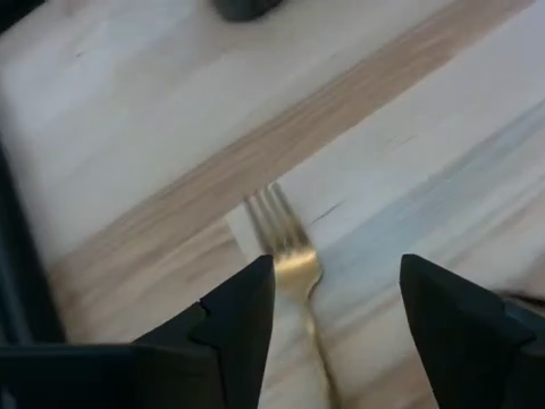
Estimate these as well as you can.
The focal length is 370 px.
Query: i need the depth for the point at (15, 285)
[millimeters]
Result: About 204 millimeters.
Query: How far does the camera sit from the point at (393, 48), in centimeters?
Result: About 19.4 centimeters.
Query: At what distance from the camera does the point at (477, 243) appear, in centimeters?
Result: About 15.4 centimeters.
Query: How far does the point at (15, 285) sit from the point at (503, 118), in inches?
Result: About 10.3 inches.
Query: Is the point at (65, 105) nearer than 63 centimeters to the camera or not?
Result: Yep.
